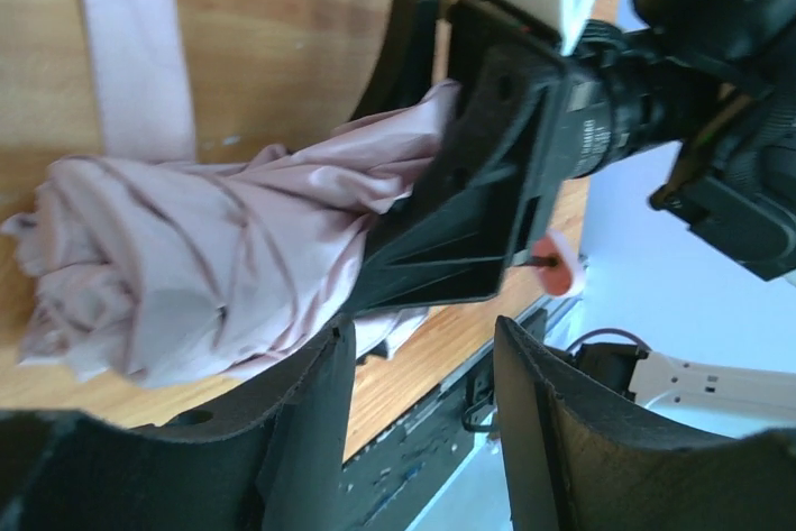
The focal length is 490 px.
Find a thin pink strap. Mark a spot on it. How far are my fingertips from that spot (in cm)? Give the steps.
Where the fingertips would meet: at (423, 323), depth ≈ 14.9 cm
Thin pink strap: at (144, 95), depth ≈ 16.4 cm
Forward = object depth − fingertip depth = 16.4 − 14.9 = 1.5 cm
Right of the fingertips ≈ -9.5 cm
Down from the fingertips ≈ -7.6 cm
Straight-line distance = √(forward² + right² + down²) = √(1.5² + (-9.5)² + (-7.6)²) = 12.3 cm
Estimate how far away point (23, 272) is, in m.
0.146
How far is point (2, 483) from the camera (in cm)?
3.1
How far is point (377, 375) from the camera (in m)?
0.332
